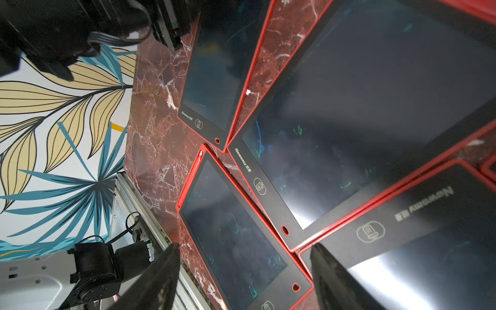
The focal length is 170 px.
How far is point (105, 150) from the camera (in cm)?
54.0
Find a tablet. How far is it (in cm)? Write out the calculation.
Position in the image: (379, 98)
Edge pixels: (318, 21), (414, 175)
Apparent size = sqrt((414 - 318)^2 + (175 - 21)^2) = 181 px
Actual size: about 14.5 cm
Distance from the camera = focal length * actual size / apparent size = 170 * 14.5 / 181 = 13.6 cm
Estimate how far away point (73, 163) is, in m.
0.49
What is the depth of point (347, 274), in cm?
7.1
